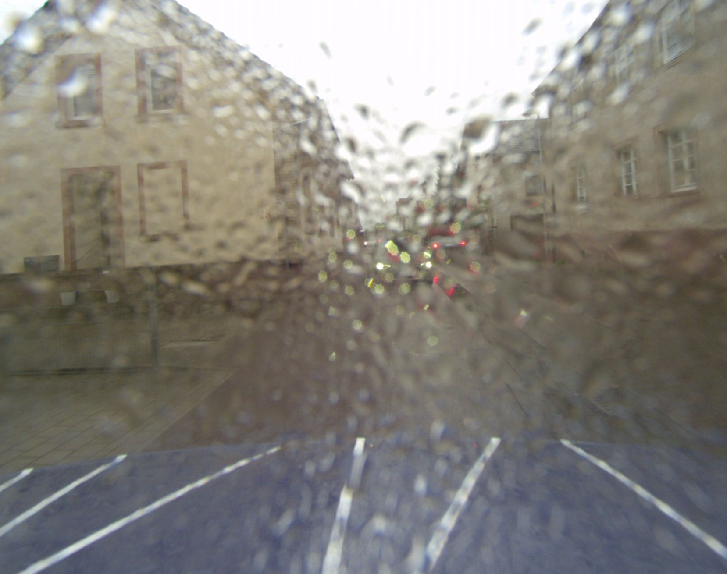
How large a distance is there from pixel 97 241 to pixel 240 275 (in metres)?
4.89

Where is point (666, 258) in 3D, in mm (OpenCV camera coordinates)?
(7015, -678, 9259)

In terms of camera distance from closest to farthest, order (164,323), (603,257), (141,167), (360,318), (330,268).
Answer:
1. (360,318)
2. (164,323)
3. (141,167)
4. (603,257)
5. (330,268)

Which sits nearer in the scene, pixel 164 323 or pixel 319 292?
pixel 164 323

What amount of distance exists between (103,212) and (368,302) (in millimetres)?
8378

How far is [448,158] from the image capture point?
34787 mm

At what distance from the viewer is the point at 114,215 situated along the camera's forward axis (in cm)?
1185

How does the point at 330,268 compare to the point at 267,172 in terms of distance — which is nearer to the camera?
the point at 267,172

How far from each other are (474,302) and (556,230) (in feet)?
26.7

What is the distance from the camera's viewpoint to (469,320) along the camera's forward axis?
7.79m

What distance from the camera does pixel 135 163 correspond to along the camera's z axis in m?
10.6

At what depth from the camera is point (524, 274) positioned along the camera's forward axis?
13853mm

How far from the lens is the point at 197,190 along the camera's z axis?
33.3 feet

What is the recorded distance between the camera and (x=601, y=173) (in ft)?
38.6

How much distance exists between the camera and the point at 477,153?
29538 millimetres

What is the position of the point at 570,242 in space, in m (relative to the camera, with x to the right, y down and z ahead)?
(7.45, -1.63, 14.31)

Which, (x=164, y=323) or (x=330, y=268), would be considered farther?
(x=330, y=268)

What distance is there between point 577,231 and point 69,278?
1568cm

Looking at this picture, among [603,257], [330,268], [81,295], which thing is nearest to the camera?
[81,295]

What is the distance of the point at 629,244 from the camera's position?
10.7 m

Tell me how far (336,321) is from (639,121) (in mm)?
9092

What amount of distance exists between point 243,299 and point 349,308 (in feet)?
9.41

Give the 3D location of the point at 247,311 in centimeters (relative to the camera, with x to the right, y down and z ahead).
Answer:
(-296, 60, 1028)
